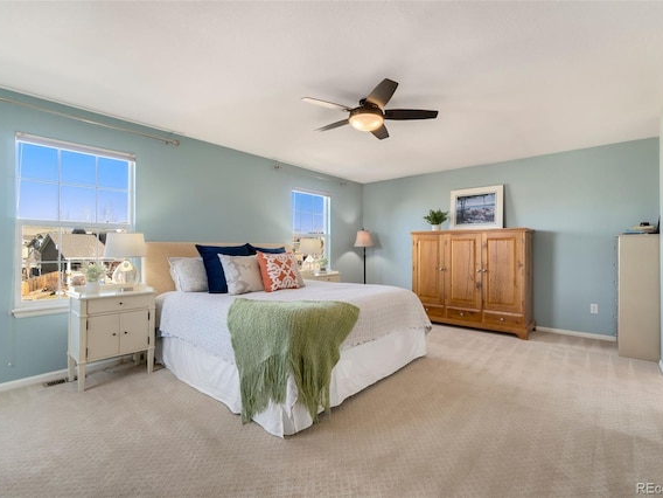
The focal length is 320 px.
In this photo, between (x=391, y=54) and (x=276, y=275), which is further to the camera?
(x=276, y=275)

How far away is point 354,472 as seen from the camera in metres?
1.65

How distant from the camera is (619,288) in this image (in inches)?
131

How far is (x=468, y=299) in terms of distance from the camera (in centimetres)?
447

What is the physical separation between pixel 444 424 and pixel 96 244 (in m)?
3.35

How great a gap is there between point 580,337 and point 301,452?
4.06 meters

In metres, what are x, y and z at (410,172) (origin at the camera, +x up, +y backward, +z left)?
(1.28, -5.38, -1.33)

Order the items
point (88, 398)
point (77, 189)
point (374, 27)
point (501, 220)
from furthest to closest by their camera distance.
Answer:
1. point (501, 220)
2. point (77, 189)
3. point (88, 398)
4. point (374, 27)

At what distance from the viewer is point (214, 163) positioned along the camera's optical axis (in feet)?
13.3

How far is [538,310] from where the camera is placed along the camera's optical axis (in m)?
4.45

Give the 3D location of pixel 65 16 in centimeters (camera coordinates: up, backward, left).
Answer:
(131, -186, 150)

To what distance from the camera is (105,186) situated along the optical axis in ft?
10.7

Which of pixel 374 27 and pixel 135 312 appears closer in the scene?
pixel 374 27

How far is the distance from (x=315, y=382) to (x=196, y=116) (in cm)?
274

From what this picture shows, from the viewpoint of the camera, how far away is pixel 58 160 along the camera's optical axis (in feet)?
9.85

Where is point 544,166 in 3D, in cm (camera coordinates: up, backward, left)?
(113, -437, -293)

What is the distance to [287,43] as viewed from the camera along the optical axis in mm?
2046

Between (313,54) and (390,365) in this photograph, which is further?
(390,365)

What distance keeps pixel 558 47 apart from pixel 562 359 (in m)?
2.86

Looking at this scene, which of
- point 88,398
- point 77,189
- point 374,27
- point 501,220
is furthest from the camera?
point 501,220

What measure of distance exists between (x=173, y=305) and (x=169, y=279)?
0.68 meters

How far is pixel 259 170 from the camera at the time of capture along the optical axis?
4.55 meters

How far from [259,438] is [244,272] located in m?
1.55
